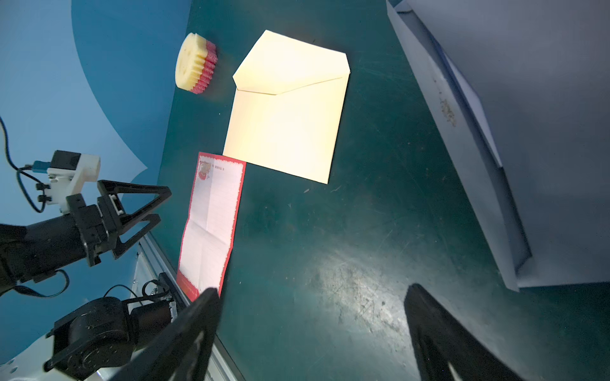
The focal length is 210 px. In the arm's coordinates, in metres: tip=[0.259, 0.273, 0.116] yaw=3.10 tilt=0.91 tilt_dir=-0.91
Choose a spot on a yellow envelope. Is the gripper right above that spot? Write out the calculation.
Yellow envelope: pixel (291, 76)
Going straight down, the gripper lands at: (389, 265)
Error right in the picture ≈ -0.102 m
Error up in the picture ≈ 0.197 m
Picture right, in the arm's axes = (cos(yaw), sin(yaw)) = (cos(3.10), sin(3.10)) = (-0.999, 0.042)
Picture up, in the arm's axes = (-sin(yaw), cos(yaw)) = (-0.042, -0.999)
Move = error right × picture right + error up × picture up = -0.102 × (-0.999, 0.042) + 0.197 × (-0.042, -0.999) = (0.094, -0.201) m
Target = tip + move = (0.259, 0.273) + (0.094, -0.201) = (0.353, 0.072) m
Distance to move = √(0.094² + (-0.201)²) = 0.222 m
Lined up (within 0.02 m)? 0.222 ≥ 0.02, so no
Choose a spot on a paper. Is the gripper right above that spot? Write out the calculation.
Paper: pixel (206, 248)
Going straight down, the gripper lands at: (389, 265)
Error right in the picture ≈ -0.309 m
Error up in the picture ≈ -0.011 m (as if seen from straight overhead; perspective puts the point's pixel above the landing spot)
Picture right, in the arm's axes = (cos(yaw), sin(yaw)) = (cos(3.10), sin(3.10)) = (-0.999, 0.042)
Picture up, in the arm's axes = (-sin(yaw), cos(yaw)) = (-0.042, -0.999)
Move = error right × picture right + error up × picture up = -0.309 × (-0.999, 0.042) + (-0.011) × (-0.042, -0.999) = (0.309, -0.002) m
Target = tip + move = (0.259, 0.273) + (0.309, -0.002) = (0.568, 0.271) m
Distance to move = √(0.309² + (-0.002)²) = 0.309 m
Lined up (within 0.02 m)? 0.309 ≥ 0.02, so no
